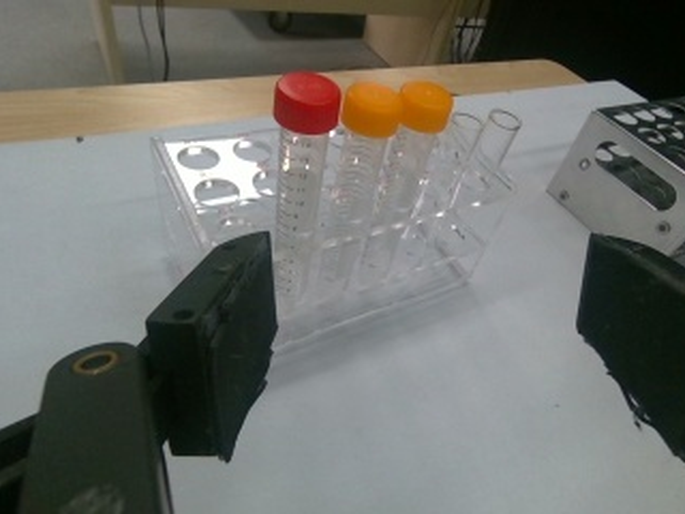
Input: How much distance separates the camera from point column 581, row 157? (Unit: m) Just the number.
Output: 0.327
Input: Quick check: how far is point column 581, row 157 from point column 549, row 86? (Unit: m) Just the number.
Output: 0.294
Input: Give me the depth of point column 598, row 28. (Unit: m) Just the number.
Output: 1.102
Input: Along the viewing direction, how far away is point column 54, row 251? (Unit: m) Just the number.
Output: 0.248
